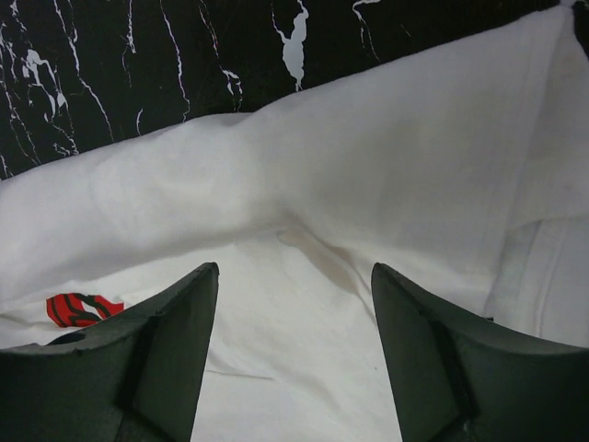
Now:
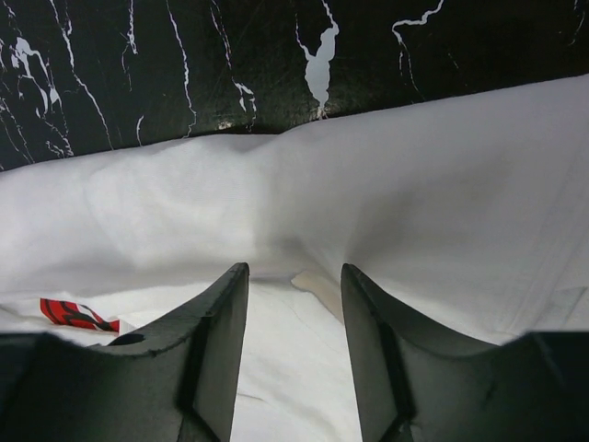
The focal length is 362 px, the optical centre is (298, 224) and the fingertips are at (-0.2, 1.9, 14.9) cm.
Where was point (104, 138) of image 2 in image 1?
[107, 134]
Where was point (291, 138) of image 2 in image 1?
[271, 109]
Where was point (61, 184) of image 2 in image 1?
[67, 181]
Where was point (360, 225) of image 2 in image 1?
[337, 178]
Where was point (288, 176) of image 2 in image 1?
[271, 142]
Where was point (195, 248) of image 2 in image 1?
[192, 222]
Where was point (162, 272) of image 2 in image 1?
[162, 249]
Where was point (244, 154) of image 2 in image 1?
[232, 127]
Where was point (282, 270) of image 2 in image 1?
[270, 228]
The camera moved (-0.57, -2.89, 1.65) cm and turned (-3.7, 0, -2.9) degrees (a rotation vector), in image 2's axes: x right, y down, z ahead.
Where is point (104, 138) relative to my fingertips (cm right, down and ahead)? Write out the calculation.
Match in image 1: (107, 134)
Lens distortion: small
Without the rotation = (107, 134) rotated by (3.7, 0, 2.9) degrees = (109, 99)
Parallax in y = 99 - 138 = -39 px
Pixels from centre = 99 - 224 = -125 px
Depth = (focal length × move down - pixels from centre × move ahead) / parallax = (362 × (-2.89) - (-125) × 1.65) / (-39) = (-1046.18 - (-206.25)) / (-39) = -839.93 / (-39) = 21.5 cm
Right of the camera = (x - centre x) × depth / focal length = (104 - 298) × 21.5 / 362 = -11.5 cm
Down from the camera = (y - centre y) × depth / focal length = (138 - 224) × 21.5 / 362 = -5.1 cm
From the fingertips = (right, down, depth) - fingertips = (-11.5, -5.1, 21.5) - (-0.2, 1.9, 14.9) = (-11.3, -7.0, 6.6) cm
If I closed now, would that point be between the fingertips? no
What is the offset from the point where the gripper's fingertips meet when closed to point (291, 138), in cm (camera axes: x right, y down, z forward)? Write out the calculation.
Match in image 1: (271, 109)
Lens distortion: small
Without the rotation = (271, 109) rotated by (3.7, 0, 2.9) degrees = (277, 81)
Parallax in y = 81 - 138 = -57 px
Pixels from centre = 81 - 224 = -143 px
Depth = (focal length × move down - pixels from centre × move ahead) / parallax = (362 × (-2.89) - (-143) × 1.65) / (-57) = (-1046.18 - (-235.95)) / (-57) = -810.23 / (-57) = 14.2 cm
Right of the camera = (x - centre x) × depth / focal length = (291 - 298) × 14.2 / 362 = -0.3 cm
Down from the camera = (y - centre y) × depth / focal length = (138 - 224) × 14.2 / 362 = -3.4 cm
From the fingertips = (right, down, depth) - fingertips = (-0.3, -3.4, 14.2) - (-0.2, 1.9, 14.9) = (-0.1, -5.3, -0.7) cm
If I closed now, would that point be between the fingertips? no
